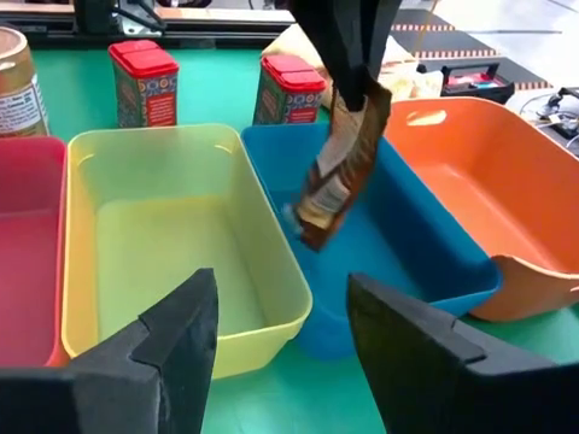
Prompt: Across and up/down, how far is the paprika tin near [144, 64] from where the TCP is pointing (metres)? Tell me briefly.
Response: About 0.101 meters to the left and 0.062 meters up.

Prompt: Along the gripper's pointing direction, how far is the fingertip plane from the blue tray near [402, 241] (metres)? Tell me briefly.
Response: Looks like 0.200 meters.

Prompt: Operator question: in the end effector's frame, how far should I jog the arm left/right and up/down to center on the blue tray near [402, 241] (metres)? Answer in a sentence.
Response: Aligning the claw with the blue tray near [402, 241] in the end effector's frame takes 0.116 meters to the right and 0.074 meters down.

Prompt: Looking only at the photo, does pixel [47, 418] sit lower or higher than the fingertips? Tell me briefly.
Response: In the photo, pixel [47, 418] appears lower than the fingertips.

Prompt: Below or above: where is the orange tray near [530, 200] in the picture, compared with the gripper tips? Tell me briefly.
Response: In the picture, the orange tray near [530, 200] is above the gripper tips.

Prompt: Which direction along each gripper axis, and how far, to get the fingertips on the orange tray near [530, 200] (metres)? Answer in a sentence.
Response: In the end effector's own frame, reaching the orange tray near [530, 200] takes a move of 0.248 meters to the right, 0.054 meters down and 0.246 meters forward.

